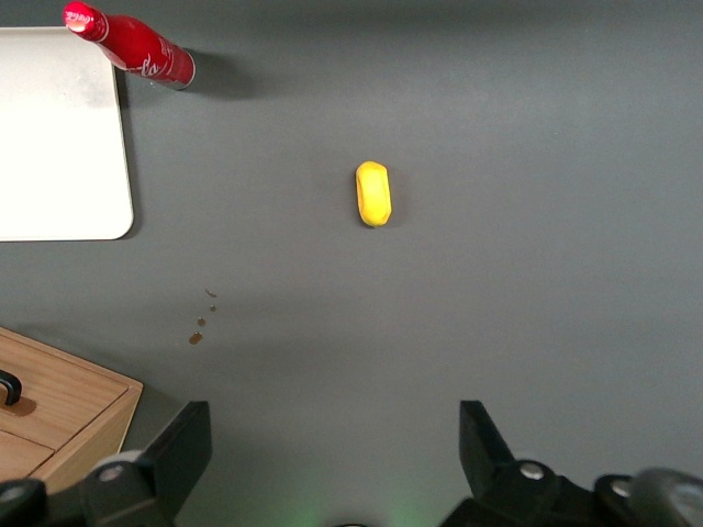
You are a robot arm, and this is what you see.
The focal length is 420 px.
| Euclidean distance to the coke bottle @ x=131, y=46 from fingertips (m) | 0.426 |
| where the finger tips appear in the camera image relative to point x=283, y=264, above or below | below |
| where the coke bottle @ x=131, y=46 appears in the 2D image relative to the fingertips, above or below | above |
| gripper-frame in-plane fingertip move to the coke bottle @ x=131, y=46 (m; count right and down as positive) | (-0.213, -0.232) |
